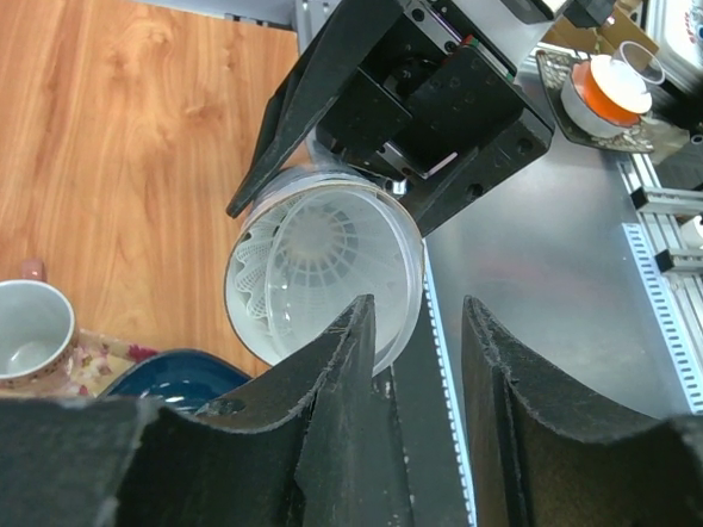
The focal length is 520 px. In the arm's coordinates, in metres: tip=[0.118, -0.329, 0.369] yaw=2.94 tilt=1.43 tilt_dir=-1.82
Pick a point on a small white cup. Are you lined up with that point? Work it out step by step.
Small white cup: pixel (10, 330)
Where the gripper would land if lowered vertically: (392, 332)
Gap right in the picture ≈ -0.206 m
Gap up in the picture ≈ 0.075 m
Picture right, in the arm's axes = (cos(yaw), sin(yaw)) = (cos(2.94), sin(2.94)) = (-0.980, 0.200)
Picture up, in the arm's axes = (-sin(yaw), cos(yaw)) = (-0.200, -0.980)
Move = gap right × picture right + gap up × picture up = -0.206 × (-0.980, 0.200) + 0.075 × (-0.200, -0.980) = (0.187, -0.115) m
Target = tip + move = (0.118, -0.329) + (0.187, -0.115) = (0.305, -0.444) m
Length of the move = √(0.187² + (-0.115)²) = 0.220 m
Lined up (within 0.02 m)? 0.220 ≥ 0.02, so no
